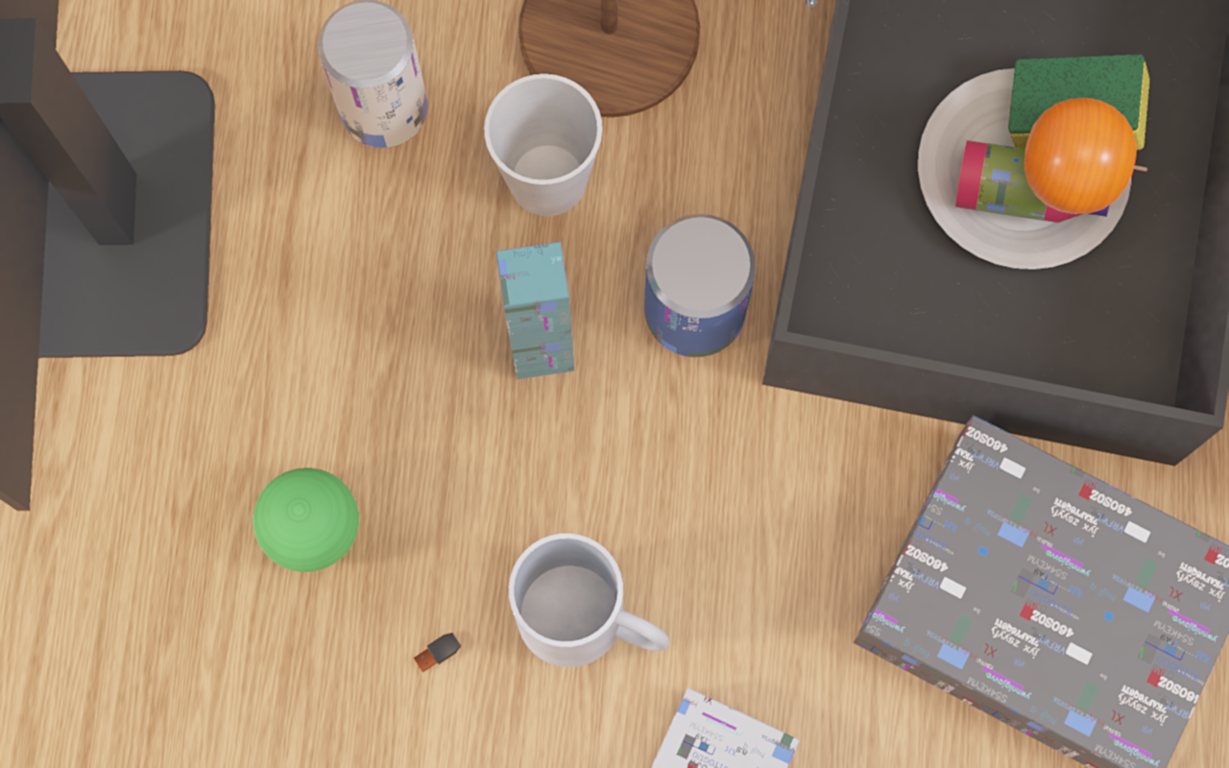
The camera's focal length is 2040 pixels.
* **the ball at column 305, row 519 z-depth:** 137 centimeters
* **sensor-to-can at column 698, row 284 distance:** 137 centimeters
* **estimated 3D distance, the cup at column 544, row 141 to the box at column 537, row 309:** 24 centimeters
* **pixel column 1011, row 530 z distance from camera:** 138 centimeters
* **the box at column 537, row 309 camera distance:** 131 centimeters
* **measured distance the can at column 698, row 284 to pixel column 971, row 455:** 22 centimeters
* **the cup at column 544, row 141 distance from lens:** 151 centimeters
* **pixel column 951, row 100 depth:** 150 centimeters
